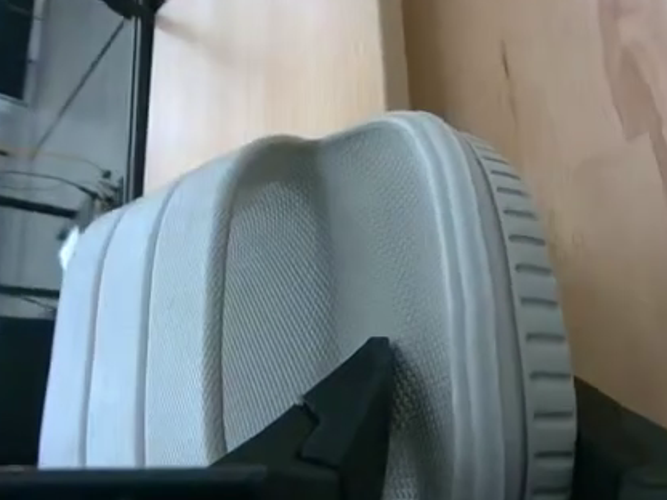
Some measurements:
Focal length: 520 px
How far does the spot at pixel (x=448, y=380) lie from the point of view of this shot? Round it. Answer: I'd say 8cm.
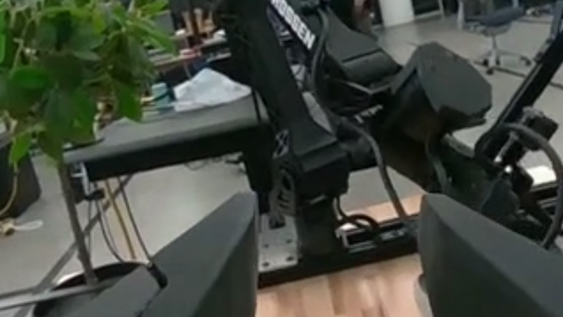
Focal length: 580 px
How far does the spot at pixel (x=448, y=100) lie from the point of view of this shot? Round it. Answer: I'd say 46cm.
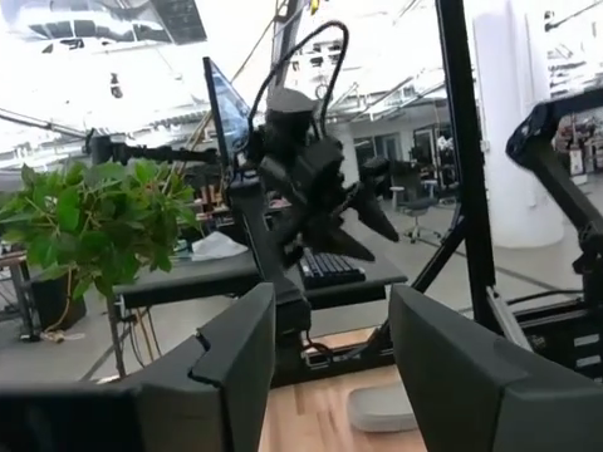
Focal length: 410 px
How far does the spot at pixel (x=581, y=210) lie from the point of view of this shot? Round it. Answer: I'd say 74cm.
